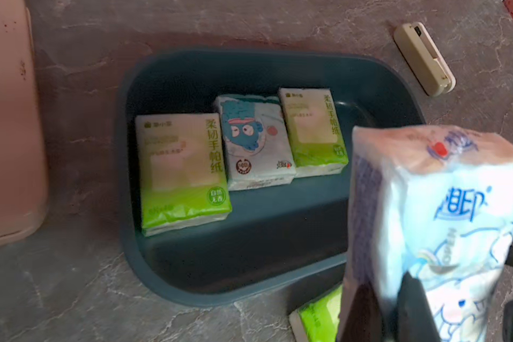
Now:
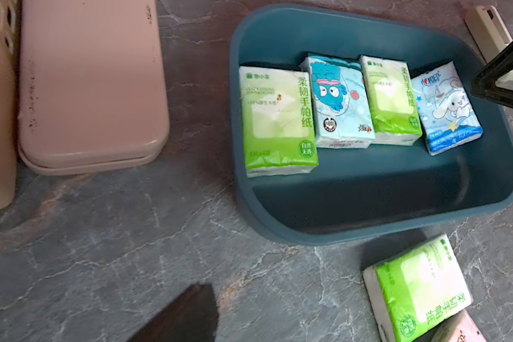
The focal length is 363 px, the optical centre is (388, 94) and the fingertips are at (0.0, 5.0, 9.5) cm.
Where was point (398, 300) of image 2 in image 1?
out of view
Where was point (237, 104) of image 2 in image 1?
[131, 159]
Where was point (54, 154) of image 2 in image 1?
out of view
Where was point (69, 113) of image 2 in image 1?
out of view
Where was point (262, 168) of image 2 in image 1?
[165, 224]
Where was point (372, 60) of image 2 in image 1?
[291, 92]
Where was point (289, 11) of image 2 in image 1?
[189, 52]
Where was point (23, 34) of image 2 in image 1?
out of view
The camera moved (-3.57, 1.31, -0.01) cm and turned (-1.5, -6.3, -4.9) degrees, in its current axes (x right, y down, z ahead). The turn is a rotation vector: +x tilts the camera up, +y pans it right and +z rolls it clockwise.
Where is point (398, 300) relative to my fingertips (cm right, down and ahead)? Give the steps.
In image 1: out of view, so can't triangulate
Depth ≈ 25.4 cm
Right of the camera ≈ 0.7 cm
Down from the camera ≈ 13.5 cm
Offset = (right, down, depth) - fingertips = (0.7, 13.5, 25.4) - (0.0, 5.0, 9.5) = (0.7, 8.5, 15.9) cm
Is that point where the fingertips would close? no
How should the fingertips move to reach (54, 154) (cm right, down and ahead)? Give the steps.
In image 1: out of view, so can't triangulate
Depth ≈ 19.5 cm
Right of the camera ≈ -18.0 cm
Down from the camera ≈ 3.0 cm
Offset = (right, down, depth) - fingertips = (-18.0, 3.0, 19.5) - (0.0, 5.0, 9.5) = (-18.0, -2.0, 10.0) cm
Is that point where the fingertips would close? no
